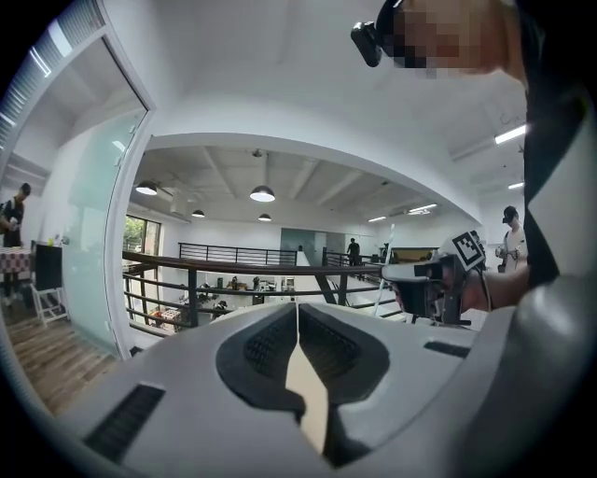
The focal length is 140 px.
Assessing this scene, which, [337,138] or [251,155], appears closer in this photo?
[337,138]

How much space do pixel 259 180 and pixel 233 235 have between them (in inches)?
109.04

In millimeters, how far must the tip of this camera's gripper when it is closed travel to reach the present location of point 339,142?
1578

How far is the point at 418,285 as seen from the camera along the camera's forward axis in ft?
0.615

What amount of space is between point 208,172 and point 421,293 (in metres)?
4.879

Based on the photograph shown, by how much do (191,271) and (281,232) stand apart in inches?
218.26

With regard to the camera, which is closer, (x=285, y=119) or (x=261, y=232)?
(x=285, y=119)

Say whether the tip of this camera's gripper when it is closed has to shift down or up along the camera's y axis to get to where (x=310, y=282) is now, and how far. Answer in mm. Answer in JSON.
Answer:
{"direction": "down", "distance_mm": 1756}

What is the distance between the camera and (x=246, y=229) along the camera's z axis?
6030 mm

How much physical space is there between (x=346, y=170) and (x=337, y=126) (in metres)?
2.824

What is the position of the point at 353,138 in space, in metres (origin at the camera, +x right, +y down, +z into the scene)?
(0.600, -1.072, 1.303)

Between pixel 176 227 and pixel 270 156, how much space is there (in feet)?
16.069

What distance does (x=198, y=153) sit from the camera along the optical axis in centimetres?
267.9

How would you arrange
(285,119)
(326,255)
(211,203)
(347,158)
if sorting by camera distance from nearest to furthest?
(285,119) < (347,158) < (211,203) < (326,255)

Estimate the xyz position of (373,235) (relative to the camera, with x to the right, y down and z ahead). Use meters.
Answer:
(4.418, -0.028, 7.668)

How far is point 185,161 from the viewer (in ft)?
9.191

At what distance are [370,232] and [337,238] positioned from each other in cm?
221.9

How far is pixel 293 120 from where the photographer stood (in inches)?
45.38

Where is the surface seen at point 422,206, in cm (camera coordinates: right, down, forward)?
(506.6, -120.6, 459.7)

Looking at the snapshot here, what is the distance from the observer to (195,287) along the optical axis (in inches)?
37.65

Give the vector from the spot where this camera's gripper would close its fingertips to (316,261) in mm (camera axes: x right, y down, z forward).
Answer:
(922, 1246, 6877)

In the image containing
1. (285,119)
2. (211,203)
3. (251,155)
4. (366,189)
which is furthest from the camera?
(211,203)

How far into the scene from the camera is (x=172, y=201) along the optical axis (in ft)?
9.294

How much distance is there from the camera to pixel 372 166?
1.415 m

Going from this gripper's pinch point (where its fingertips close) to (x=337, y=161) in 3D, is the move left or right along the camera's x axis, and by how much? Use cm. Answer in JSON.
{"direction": "right", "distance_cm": 42.0}

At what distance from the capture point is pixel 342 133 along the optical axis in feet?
4.189

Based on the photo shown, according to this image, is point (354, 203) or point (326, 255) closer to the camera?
point (354, 203)
